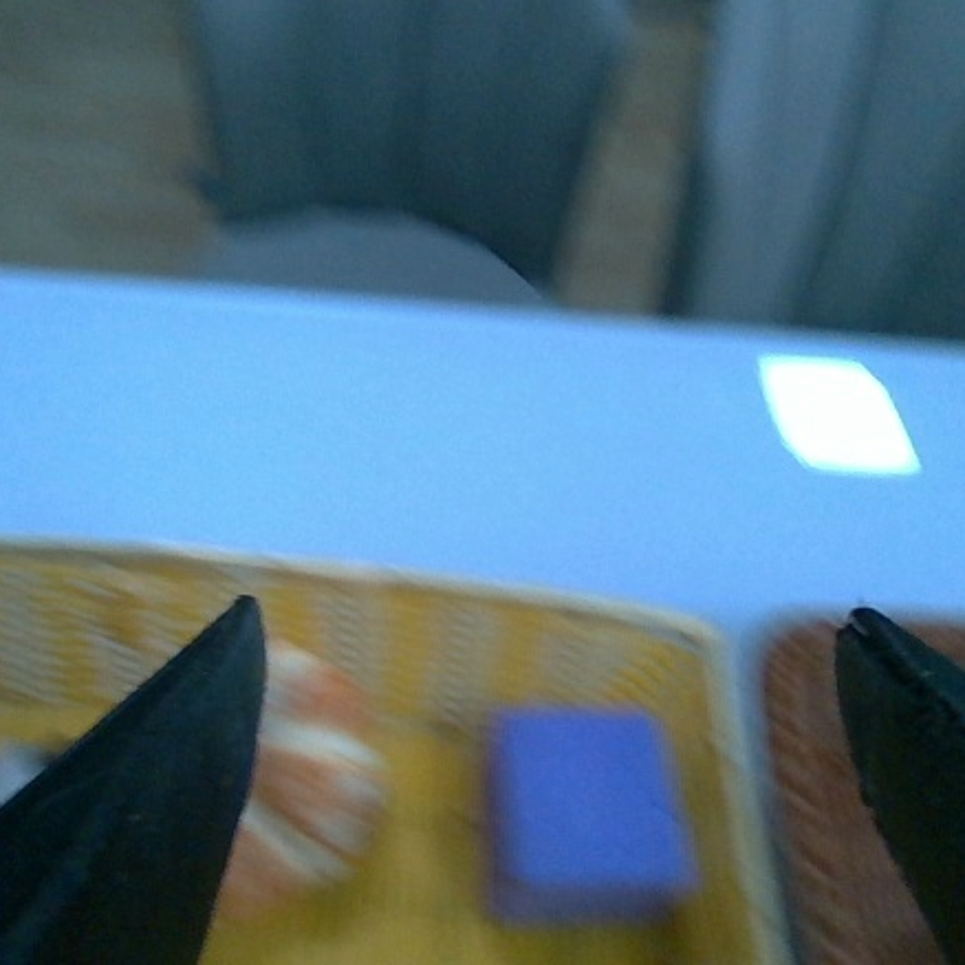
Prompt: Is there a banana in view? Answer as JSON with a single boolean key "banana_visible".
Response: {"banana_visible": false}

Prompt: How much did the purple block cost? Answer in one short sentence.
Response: I can't tell what the block cost from this photo.

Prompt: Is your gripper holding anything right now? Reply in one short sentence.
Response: No, my gripper's jaws are open and not holding anything.

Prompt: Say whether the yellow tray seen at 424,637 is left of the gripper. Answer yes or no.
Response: Yes

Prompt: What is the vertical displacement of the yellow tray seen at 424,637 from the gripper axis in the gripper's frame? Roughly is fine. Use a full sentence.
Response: Viewed through the wrist-mounted camera, the yellow tray seen at 424,637 is displaced vertically from the gripper's boresight by 17cm down.

